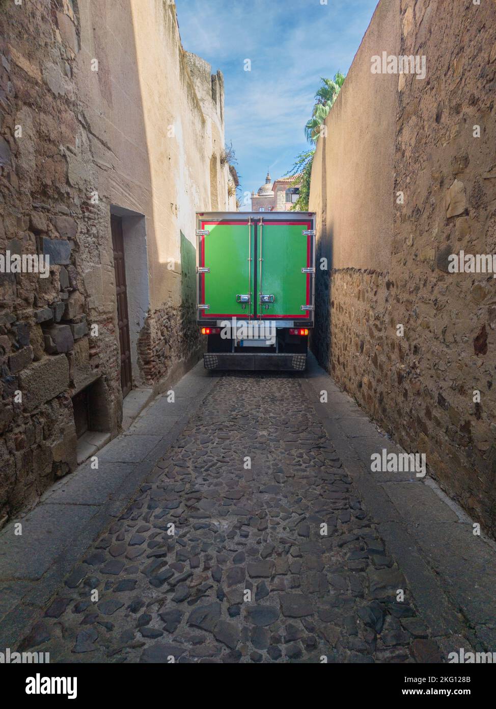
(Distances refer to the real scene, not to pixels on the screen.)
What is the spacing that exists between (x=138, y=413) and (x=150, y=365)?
0.84 meters

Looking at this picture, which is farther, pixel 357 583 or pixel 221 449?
pixel 221 449

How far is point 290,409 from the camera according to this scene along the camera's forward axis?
17.3 feet

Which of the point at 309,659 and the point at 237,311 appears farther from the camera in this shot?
the point at 237,311

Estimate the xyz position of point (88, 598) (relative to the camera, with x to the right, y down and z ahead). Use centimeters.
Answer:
(-81, 124, 205)

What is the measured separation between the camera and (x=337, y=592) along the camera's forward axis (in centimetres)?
209

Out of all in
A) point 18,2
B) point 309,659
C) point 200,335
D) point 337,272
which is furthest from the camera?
point 200,335

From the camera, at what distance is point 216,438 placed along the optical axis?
4.26 m

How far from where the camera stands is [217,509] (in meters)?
2.89

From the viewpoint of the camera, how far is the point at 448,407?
2.87 m

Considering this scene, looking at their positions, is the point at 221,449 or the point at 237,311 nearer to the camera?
the point at 221,449

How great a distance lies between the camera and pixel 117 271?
16.7 ft

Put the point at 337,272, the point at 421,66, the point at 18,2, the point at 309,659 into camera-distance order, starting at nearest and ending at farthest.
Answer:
the point at 309,659, the point at 18,2, the point at 421,66, the point at 337,272

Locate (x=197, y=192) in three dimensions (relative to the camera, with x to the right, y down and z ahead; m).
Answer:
(-1.20, -3.87, 9.63)

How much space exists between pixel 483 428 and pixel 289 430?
7.59ft

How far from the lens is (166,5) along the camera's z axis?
623 cm

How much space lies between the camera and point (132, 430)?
446cm

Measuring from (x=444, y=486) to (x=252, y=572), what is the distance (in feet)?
5.29

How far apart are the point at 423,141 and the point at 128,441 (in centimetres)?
386

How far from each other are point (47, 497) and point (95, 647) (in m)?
1.45

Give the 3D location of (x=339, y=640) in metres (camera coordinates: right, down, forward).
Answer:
(0.41, 1.27, 1.79)

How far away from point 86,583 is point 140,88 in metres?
5.45

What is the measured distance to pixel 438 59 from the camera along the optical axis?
3.01 meters
